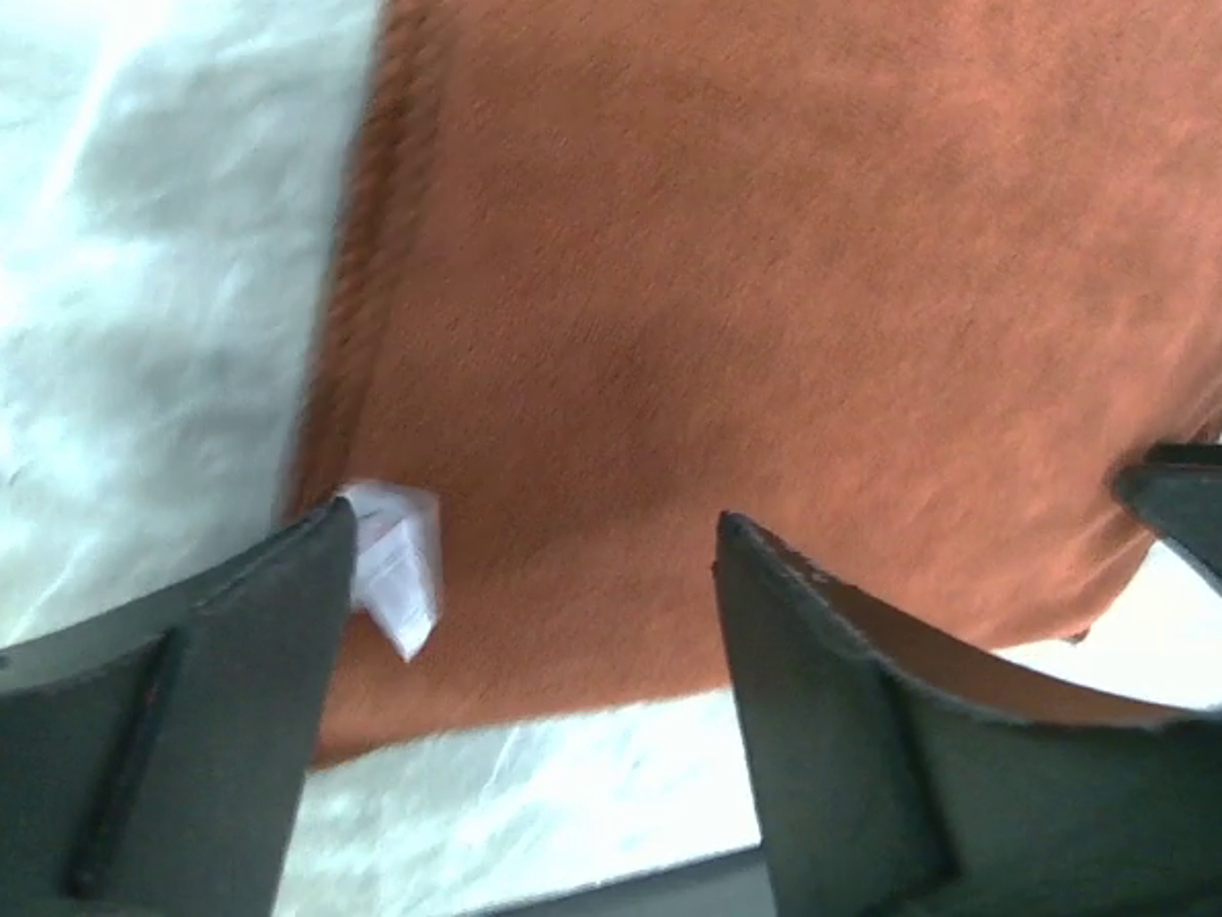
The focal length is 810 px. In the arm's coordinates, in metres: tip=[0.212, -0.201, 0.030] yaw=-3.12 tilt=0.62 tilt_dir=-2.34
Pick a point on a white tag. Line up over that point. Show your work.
White tag: pixel (392, 559)
Going straight down, the gripper lands at: (490, 476)
Error right in the image ≈ -0.021 m
Error up in the image ≈ -0.016 m
Image right, in the arm's axes = (cos(yaw), sin(yaw)) = (cos(-3.12), sin(-3.12)) = (-1.000, -0.022)
Image up, in the arm's axes = (-sin(yaw), cos(yaw)) = (0.022, -1.000)
Move = error right × image right + error up × image up = -0.021 × (-1.000, -0.022) + (-0.016) × (0.022, -1.000) = (0.021, 0.016) m
Goal = tip + move = (0.212, -0.201) + (0.021, 0.016) = (0.233, -0.185) m
Distance to move = √(0.021² + 0.016²) = 0.026 m
Lined up before the move (within 0.02 m)? 0.026 ≥ 0.02, so no
